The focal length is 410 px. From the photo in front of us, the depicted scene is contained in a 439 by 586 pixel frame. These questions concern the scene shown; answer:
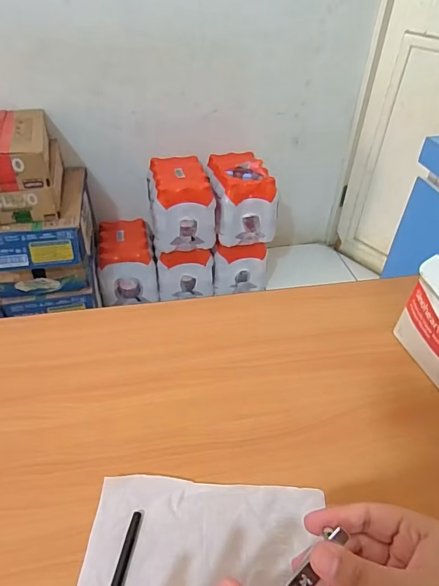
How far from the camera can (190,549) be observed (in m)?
0.317

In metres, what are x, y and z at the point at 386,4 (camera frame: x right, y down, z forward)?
(0.567, -0.983, 1.415)

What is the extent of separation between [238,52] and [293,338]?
4.224 feet

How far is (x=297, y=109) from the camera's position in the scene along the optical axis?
1.588 meters

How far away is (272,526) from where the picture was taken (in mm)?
327

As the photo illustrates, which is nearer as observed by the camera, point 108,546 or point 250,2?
point 108,546

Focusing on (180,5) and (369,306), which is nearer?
(369,306)

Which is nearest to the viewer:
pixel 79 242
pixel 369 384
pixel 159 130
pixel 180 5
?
pixel 369 384

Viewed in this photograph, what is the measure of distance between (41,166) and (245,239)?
0.707 m

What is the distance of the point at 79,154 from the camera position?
1.501 metres

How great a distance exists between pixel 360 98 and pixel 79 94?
103.2cm

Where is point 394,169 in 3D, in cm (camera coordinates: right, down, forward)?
(65.9, -46.5, 156.0)

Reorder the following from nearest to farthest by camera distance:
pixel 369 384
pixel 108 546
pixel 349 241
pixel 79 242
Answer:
pixel 108 546 < pixel 369 384 < pixel 79 242 < pixel 349 241

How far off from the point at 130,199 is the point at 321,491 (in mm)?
1427

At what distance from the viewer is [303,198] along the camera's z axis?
5.954ft

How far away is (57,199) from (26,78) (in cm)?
49.5

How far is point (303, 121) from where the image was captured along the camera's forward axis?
1.616m

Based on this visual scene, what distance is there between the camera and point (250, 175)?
144.7 centimetres

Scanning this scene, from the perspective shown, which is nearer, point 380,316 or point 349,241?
point 380,316

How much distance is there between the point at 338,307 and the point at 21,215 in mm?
970

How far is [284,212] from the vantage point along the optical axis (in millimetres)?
1849

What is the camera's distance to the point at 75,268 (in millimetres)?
1234

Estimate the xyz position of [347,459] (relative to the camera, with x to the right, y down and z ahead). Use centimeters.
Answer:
(11.6, 15.0, 37.0)
